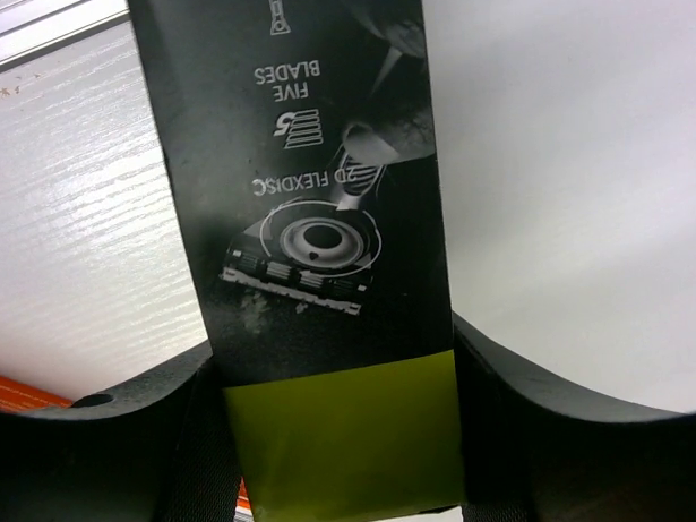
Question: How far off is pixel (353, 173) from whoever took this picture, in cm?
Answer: 8.9 cm.

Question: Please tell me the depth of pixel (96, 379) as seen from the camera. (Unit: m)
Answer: 0.195 m.

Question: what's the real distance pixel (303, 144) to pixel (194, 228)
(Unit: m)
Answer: 0.028 m.

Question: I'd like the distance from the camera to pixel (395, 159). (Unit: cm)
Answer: 8.9 cm.

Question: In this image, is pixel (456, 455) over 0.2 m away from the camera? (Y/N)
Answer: N.

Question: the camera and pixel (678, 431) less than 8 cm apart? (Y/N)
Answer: Y.

